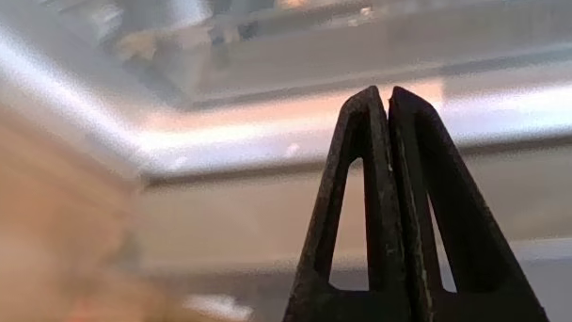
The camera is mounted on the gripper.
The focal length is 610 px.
[request] quick check: point column 4, row 169 or point column 449, row 80 closer to cam?
[reply] point column 449, row 80
[request] Is point column 151, row 140 less than 19cm out from the lens? True or false?
[reply] false
[request] What's the distance to point column 285, row 191 from the camera position, in centimeters? Roughly is fine.
[reply] 41
[request] Does point column 135, row 62 sit beyond the 23cm mark from the camera? True or false?
[reply] true
[request] nearer the camera? point column 533, row 205 or point column 209, row 238
[reply] point column 533, row 205
